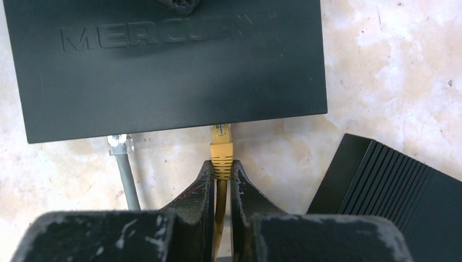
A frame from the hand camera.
- For the smaller ribbed black box at (377, 183), what's the left/right correction for the gripper? Report lengths in mm.
- 86 mm to the right.
